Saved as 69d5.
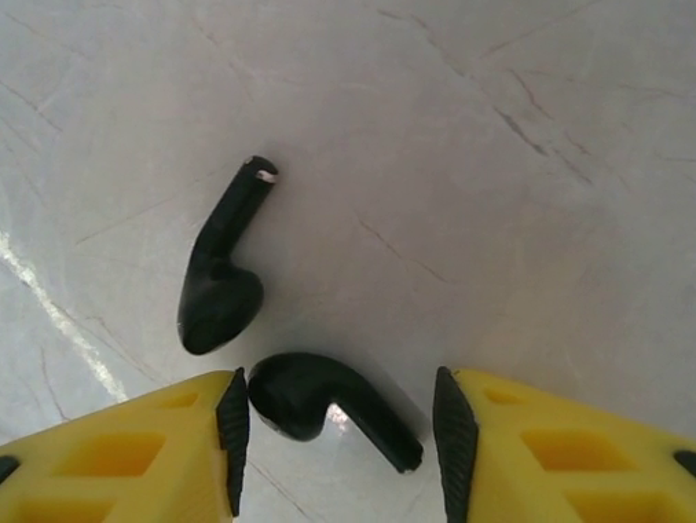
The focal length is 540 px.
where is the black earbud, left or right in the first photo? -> Left
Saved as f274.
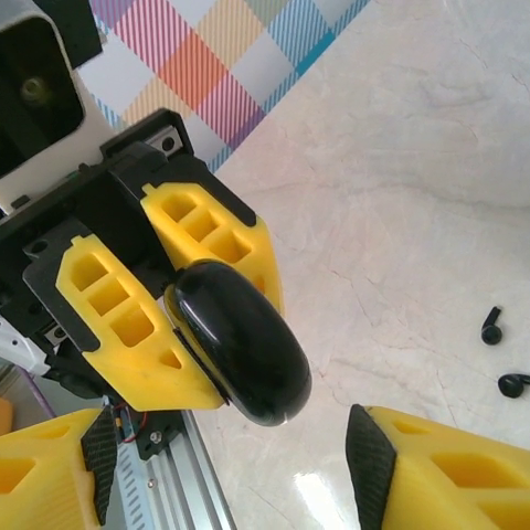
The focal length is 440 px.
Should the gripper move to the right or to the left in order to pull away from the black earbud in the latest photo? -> Left
